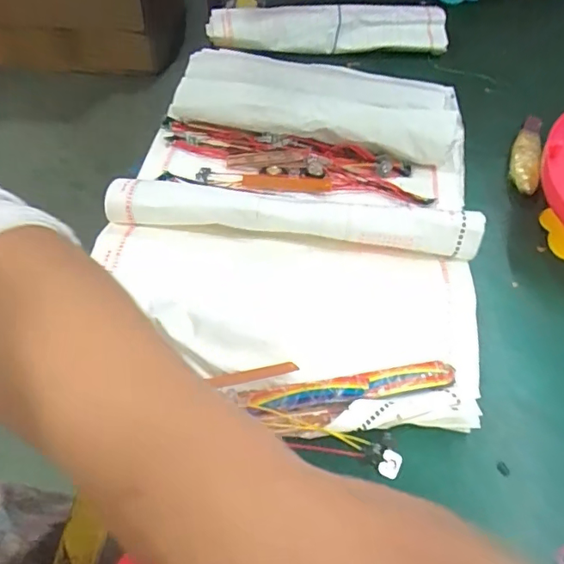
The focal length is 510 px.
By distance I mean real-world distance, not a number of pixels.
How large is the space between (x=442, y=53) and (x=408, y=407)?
46.9 cm

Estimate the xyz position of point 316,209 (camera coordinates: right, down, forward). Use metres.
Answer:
(0.026, -0.054, 0.379)

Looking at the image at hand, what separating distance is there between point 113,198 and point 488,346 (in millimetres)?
308

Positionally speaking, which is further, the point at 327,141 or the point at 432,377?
the point at 327,141

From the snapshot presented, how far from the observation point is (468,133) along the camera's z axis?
1.742ft

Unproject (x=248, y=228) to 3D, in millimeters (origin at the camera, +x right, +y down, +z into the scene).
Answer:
(-26, -42, 398)

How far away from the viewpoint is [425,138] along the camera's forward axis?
18.08 inches

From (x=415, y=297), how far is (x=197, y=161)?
9.95 inches

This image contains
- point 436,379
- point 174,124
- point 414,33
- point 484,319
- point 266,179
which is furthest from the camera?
point 414,33

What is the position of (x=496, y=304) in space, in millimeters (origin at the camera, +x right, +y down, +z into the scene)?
(162, 17, 382)

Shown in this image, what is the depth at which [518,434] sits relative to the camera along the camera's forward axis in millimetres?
328

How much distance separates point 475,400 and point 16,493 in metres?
0.34

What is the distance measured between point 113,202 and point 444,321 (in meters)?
0.27

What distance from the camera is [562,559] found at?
0.23 metres

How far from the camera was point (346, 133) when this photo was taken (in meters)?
0.47

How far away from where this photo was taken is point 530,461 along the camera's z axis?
32.0 cm

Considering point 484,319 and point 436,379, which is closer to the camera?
point 436,379

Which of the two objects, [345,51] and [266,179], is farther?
[345,51]

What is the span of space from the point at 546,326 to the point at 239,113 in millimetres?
333

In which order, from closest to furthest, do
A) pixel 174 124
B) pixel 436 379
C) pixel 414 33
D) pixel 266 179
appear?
pixel 436 379
pixel 266 179
pixel 174 124
pixel 414 33

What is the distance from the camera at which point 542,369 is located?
1.176 ft

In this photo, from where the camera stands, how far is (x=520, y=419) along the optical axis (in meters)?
0.33

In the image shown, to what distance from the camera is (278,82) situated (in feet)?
1.62
